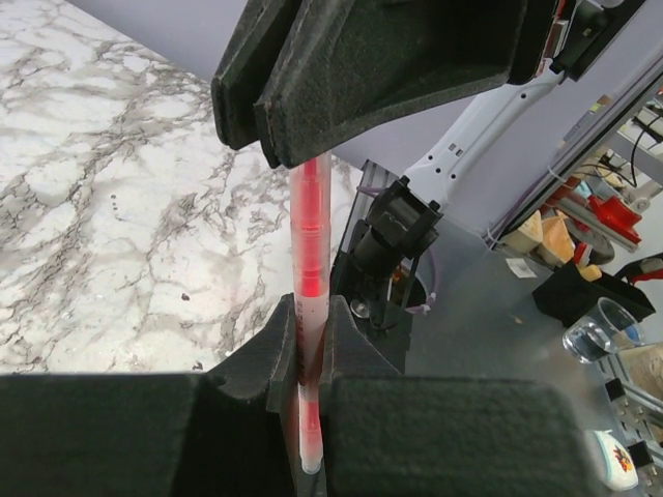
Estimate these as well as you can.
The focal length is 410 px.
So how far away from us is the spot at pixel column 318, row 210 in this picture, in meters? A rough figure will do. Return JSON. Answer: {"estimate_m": 0.10}
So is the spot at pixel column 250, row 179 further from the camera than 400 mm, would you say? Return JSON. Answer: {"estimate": true}
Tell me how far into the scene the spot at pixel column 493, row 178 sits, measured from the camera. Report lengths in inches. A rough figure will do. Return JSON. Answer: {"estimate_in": 30}
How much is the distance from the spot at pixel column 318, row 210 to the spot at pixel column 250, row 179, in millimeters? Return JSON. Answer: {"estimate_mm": 537}
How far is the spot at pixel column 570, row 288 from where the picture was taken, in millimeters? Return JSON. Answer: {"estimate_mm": 697}
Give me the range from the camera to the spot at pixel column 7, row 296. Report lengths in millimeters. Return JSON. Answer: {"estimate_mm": 342}
